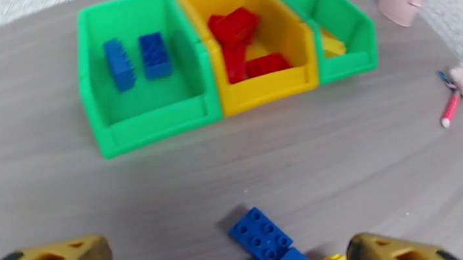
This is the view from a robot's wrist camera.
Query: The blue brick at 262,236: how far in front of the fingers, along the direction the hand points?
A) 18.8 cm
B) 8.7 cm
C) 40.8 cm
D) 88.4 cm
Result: B) 8.7 cm
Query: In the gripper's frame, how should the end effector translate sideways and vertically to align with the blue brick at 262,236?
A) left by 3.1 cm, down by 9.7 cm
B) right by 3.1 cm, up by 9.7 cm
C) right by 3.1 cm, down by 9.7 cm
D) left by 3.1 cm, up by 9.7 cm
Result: C) right by 3.1 cm, down by 9.7 cm
